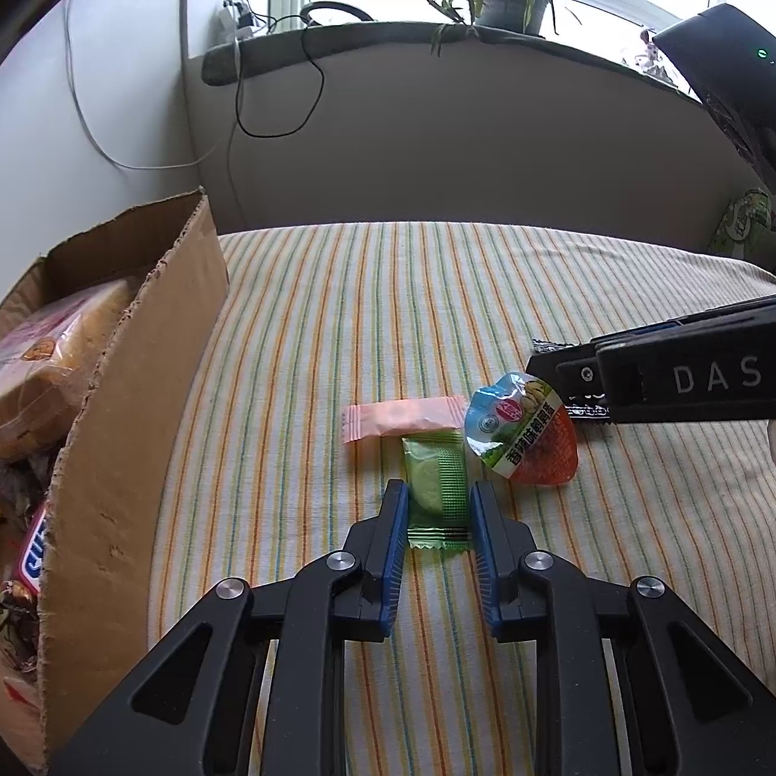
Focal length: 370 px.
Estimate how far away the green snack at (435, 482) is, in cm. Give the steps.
Physical size ≈ 4.1 cm
Opposite edges: (433, 432), (439, 548)
Size in the image = √((439 - 433)² + (548 - 432)²) = 116 px
Distance = focal length × physical size / size in the image = 370 × 4.1 / 116 = 13.1 cm
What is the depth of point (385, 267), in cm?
20.7
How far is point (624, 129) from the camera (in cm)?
47.4
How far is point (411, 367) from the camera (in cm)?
16.3
